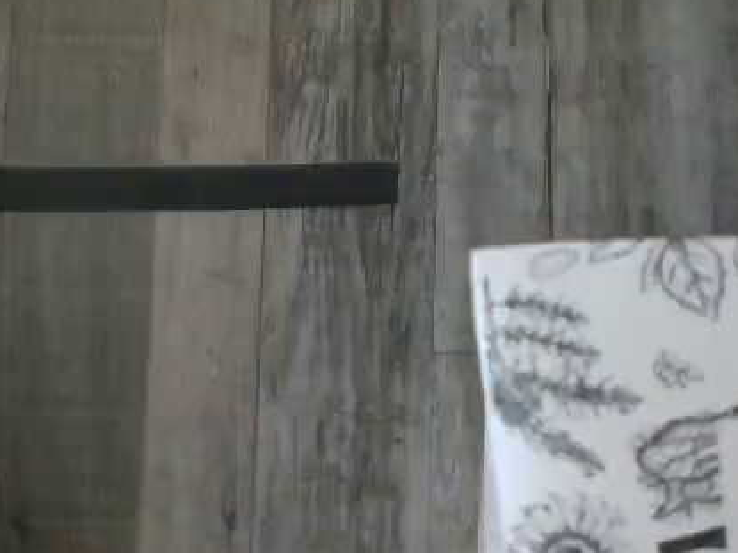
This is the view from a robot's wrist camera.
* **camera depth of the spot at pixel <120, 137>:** 473 millimeters
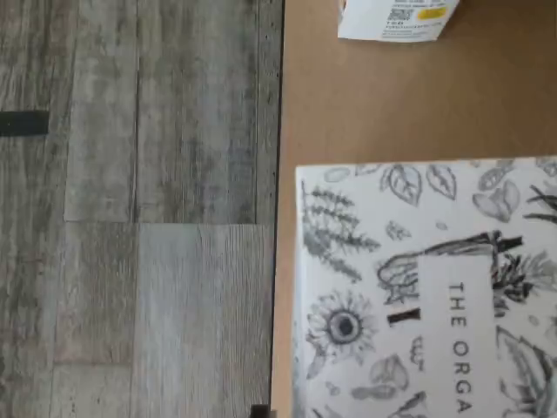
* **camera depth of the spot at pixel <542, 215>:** 110 millimeters
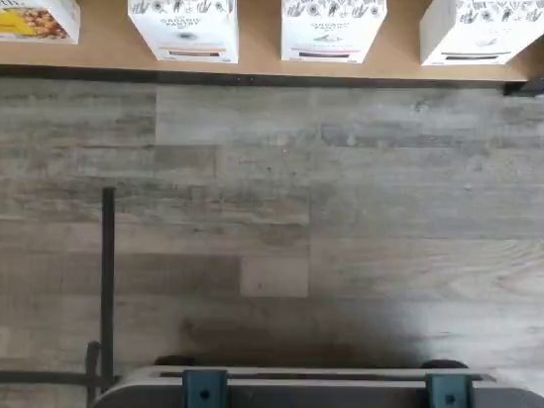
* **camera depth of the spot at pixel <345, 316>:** 921 millimeters
